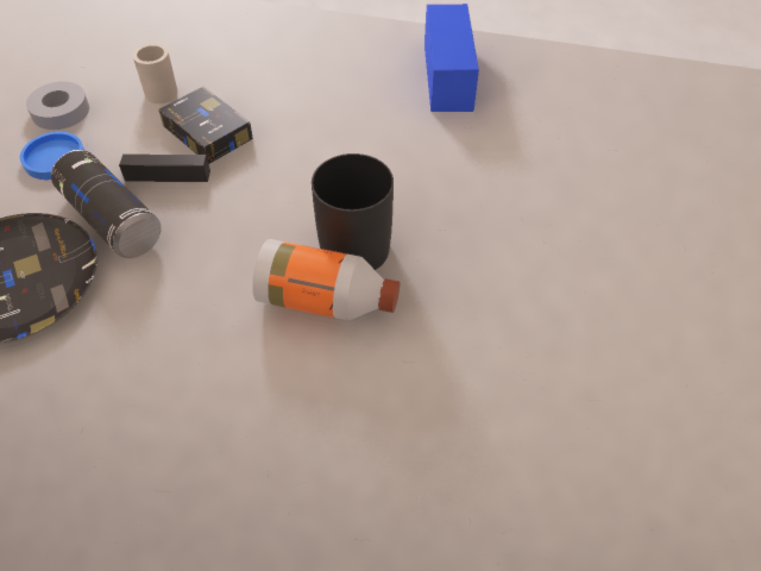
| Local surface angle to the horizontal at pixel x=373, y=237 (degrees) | 89 |
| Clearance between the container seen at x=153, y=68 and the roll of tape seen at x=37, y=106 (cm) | 6.7 |
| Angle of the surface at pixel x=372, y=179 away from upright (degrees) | 0 |
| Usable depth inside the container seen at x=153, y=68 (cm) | 5.4 |
